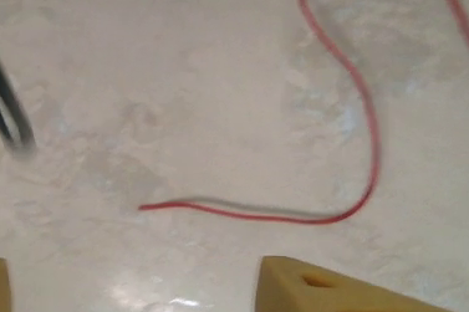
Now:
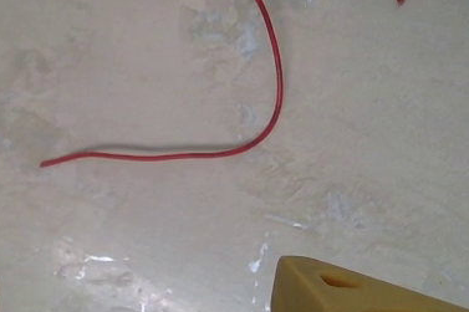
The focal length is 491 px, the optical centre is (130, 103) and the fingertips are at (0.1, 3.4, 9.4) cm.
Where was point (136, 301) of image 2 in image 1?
out of view
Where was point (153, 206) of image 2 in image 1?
[241, 261]
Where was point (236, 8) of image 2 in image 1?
[338, 89]
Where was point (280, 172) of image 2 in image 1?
[367, 246]
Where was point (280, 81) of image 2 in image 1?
[375, 162]
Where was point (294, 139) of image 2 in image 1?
[384, 218]
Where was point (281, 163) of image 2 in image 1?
[369, 238]
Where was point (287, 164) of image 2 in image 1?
[376, 240]
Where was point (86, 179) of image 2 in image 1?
[180, 227]
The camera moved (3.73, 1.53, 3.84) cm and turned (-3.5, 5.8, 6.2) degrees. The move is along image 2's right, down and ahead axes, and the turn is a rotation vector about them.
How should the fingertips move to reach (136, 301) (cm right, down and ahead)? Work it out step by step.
Same point in image 1: out of view, so can't triangulate
Estimated depth ≈ 31.2 cm
Right of the camera = (x − centre x) × depth ÷ focal length = (136 − 130) × 31.2 ÷ 491 = 0.4 cm
Down from the camera = (y − centre y) × depth ÷ focal length = (301 − 103) × 31.2 ÷ 491 = 12.6 cm
From the fingertips = (right, down, depth) − fingertips = (0.4, 12.6, 31.2) − (0.1, 3.4, 9.4) = (0.3, 9.2, 21.8) cm
Would the fingertips close on that exact spot? no
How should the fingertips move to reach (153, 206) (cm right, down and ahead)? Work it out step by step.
Same point in image 1: (241, 261)
Lens distortion: small
With the camera's turn undone = (241, 261) rotated by (3.5, -5.8, -6.2) degrees = (203, 216)
Disparity in x = 203 − 153 = 50 px
Pixels from centre = 203 − 130 = 73 px
Depth = (focal length × move right − pixels from centre × move ahead) ÷ disparity = (491 × 3.73 − 73 × 3.84) ÷ 50 = (1831.43 − 280.32) ÷ 50 = 1551.11 ÷ 50 = 31.0 cm
Right of the camera = (x − centre x) × depth ÷ focal length = (153 − 130) × 31.0 ÷ 491 = 1.5 cm
Down from the camera = (y − centre y) × depth ÷ focal length = (206 − 103) × 31.0 ÷ 491 = 6.5 cm
From the fingertips = (right, down, depth) − fingertips = (1.5, 6.5, 31.0) − (0.1, 3.4, 9.4) = (1.4, 3.1, 21.6) cm
Would the fingertips close on that exact spot? no
